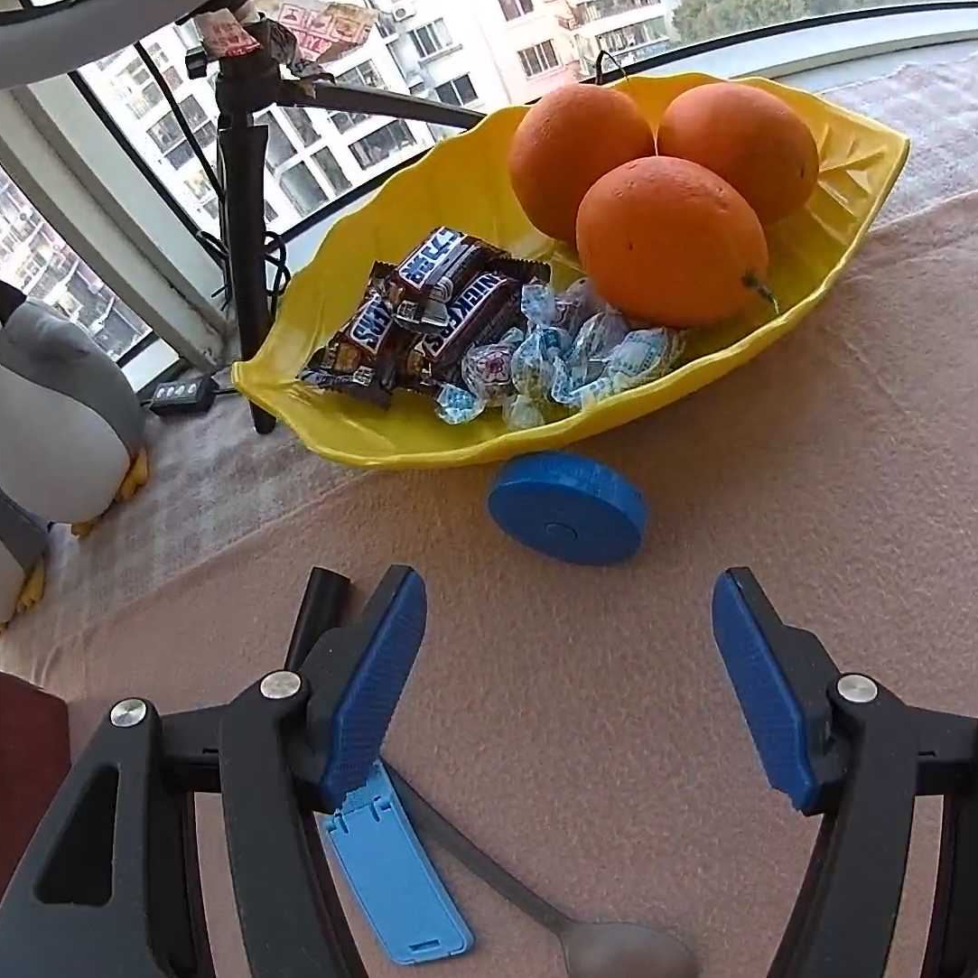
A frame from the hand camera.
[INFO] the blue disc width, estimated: 1.8 inches
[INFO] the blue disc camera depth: 6.2 inches
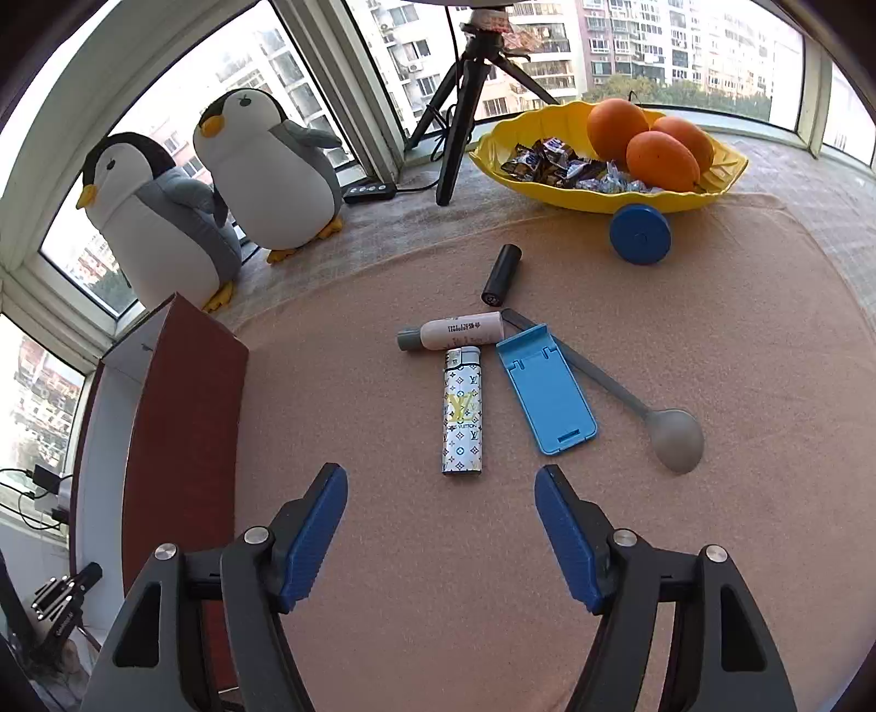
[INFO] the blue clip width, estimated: 1.4 inches
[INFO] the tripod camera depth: 9.3 inches
